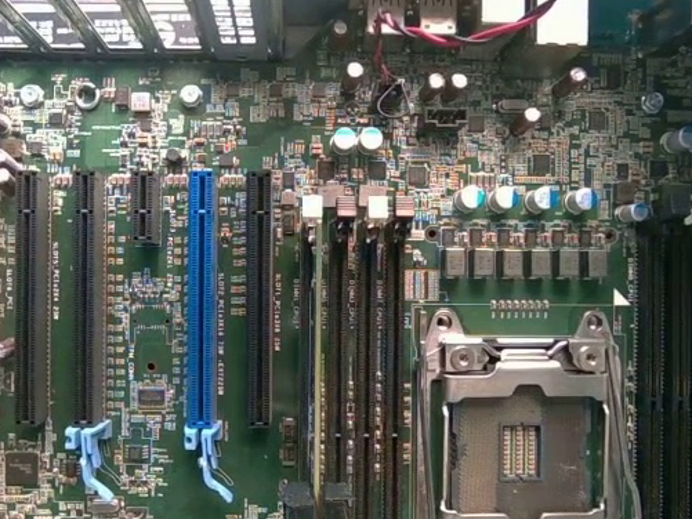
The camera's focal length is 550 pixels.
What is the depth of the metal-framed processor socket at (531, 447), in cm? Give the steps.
True size ≈ 7.3 cm
Endpoints: (425, 447), (620, 448)
Apparent size = √((620 - 425)² + (448 - 447)²) = 195 px
Distance = focal length × true size / apparent size = 550 × 7.3 / 195 = 20.6 cm
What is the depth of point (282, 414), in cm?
20.2
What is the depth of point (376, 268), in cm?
20.1
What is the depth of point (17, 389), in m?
0.193
